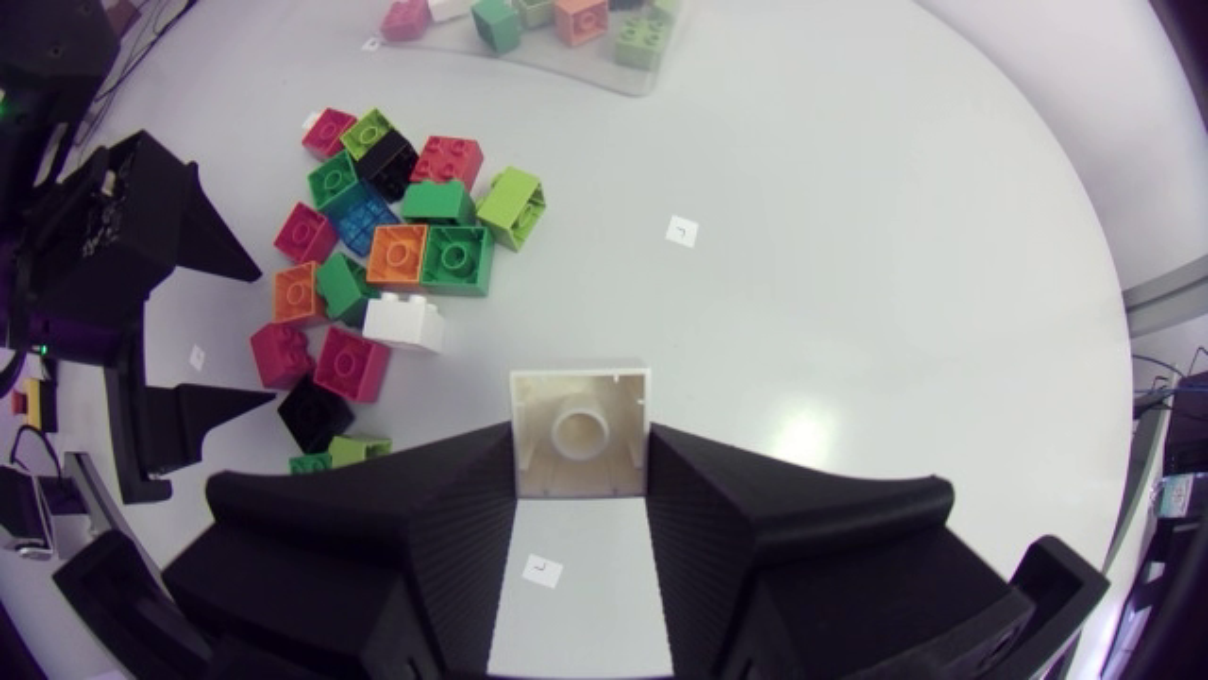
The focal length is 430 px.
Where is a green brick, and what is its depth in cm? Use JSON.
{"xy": [510, 208], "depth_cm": 19.9}
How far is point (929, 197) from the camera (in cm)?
23.4
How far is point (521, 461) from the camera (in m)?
0.099
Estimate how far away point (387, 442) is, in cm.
20.1
